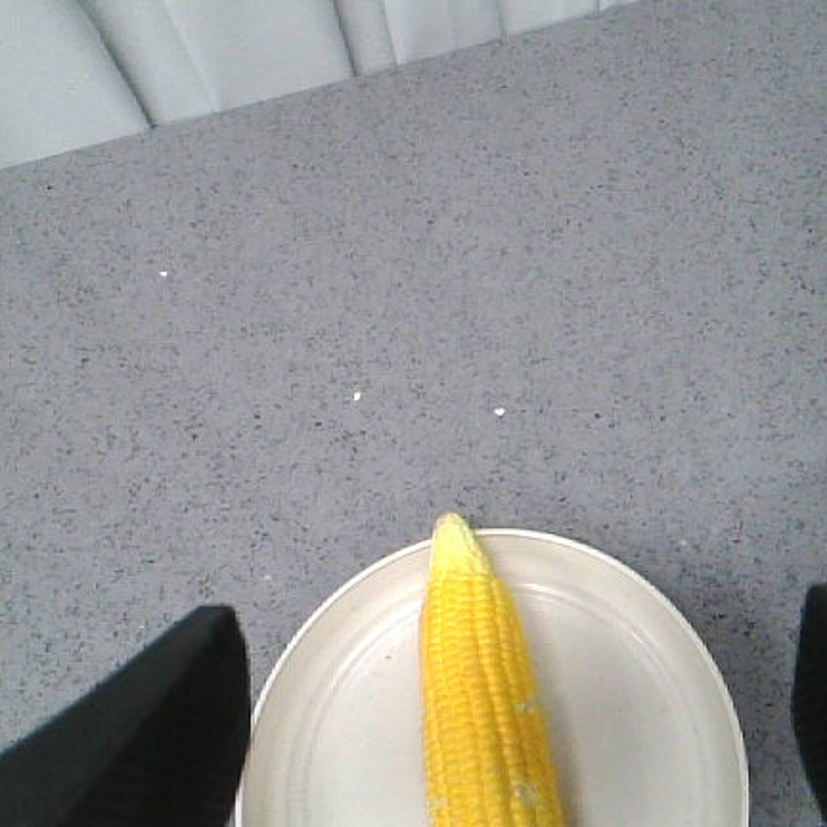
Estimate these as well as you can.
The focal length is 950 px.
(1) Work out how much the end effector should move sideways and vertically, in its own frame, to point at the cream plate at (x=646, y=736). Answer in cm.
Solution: It's 5.6 cm right and 18.8 cm down.
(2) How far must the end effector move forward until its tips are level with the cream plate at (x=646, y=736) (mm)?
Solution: Around 209 mm forward.
